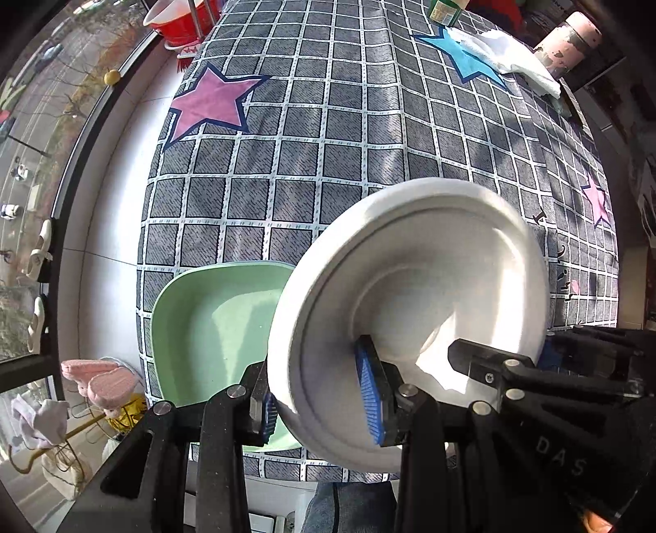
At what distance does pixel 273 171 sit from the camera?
184mm

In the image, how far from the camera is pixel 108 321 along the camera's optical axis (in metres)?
0.789

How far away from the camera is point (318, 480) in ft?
0.597

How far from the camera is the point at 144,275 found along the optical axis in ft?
0.589

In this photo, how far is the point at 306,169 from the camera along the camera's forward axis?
0.609ft

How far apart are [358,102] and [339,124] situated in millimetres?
34

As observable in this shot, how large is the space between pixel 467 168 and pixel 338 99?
135mm

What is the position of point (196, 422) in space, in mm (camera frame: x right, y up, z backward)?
(-42, -47, -66)

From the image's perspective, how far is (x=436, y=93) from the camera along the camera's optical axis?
0.190 metres

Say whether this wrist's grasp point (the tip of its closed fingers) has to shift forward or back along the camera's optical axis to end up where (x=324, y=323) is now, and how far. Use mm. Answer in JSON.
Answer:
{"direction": "back", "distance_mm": 27}

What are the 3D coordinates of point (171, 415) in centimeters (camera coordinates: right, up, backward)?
(-5.0, -4.4, -6.2)

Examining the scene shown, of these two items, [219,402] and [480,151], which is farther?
[480,151]

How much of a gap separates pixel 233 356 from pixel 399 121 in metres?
0.249

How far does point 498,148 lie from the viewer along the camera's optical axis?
0.194 m

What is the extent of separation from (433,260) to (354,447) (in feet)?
0.325

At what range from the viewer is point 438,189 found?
86 mm

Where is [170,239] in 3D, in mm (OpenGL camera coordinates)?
(-127, 32, -179)

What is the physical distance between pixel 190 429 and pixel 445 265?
0.132 meters

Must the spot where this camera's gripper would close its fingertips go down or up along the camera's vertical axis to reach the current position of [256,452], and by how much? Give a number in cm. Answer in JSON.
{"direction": "down", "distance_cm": 12.4}

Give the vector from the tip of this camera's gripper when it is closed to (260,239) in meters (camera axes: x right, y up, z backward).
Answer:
(-0.047, 0.064, -0.055)

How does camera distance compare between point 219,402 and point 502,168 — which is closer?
point 219,402

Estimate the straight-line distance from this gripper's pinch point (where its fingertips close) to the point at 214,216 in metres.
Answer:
0.131

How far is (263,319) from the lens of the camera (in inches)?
7.35

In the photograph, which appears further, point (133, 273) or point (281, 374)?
point (133, 273)

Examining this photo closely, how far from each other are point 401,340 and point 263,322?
0.105 meters

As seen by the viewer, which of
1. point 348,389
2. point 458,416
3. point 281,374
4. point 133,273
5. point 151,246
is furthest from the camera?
point 133,273

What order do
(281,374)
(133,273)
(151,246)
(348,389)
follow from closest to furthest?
1. (281,374)
2. (348,389)
3. (151,246)
4. (133,273)
